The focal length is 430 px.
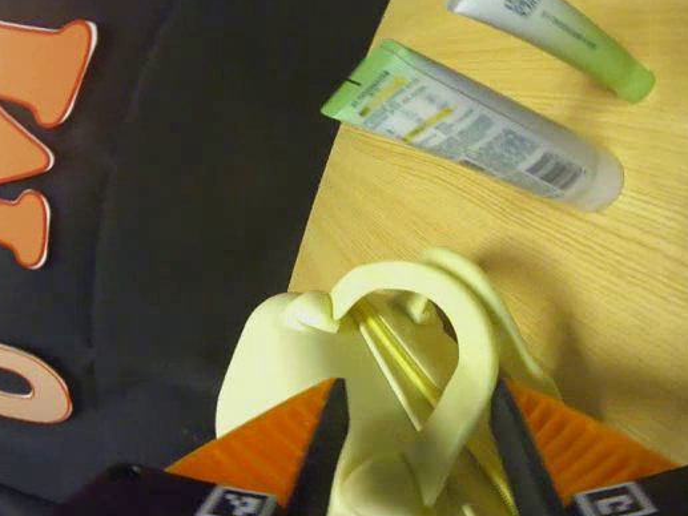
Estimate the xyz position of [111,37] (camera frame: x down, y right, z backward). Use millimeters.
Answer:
(-293, -311, -410)

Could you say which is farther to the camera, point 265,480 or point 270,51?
point 270,51

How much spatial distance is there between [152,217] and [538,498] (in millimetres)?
567

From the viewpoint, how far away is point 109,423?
0.634m

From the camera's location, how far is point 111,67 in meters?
0.428

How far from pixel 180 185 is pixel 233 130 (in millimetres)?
110

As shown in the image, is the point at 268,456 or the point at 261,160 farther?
the point at 261,160

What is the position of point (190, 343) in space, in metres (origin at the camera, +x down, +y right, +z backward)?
(0.160, -0.249, -0.646)

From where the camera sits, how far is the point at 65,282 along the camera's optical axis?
51.7 centimetres

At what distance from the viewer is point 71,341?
0.554m

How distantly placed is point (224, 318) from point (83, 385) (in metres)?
0.296

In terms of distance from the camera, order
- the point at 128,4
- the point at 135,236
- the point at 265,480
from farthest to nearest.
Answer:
the point at 135,236
the point at 128,4
the point at 265,480

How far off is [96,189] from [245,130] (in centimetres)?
22.5

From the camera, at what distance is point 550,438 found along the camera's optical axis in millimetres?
93

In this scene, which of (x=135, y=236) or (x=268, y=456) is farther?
(x=135, y=236)

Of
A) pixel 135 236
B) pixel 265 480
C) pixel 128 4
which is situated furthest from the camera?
pixel 135 236

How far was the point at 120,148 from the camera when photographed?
0.481m

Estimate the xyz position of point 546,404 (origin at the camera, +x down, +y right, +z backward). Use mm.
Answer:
(52, 58, -111)

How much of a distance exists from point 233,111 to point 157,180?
14.5cm

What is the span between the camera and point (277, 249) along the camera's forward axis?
645 millimetres

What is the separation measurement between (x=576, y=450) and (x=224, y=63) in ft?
1.860

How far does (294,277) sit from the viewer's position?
2.169 feet

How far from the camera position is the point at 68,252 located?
1.653 ft
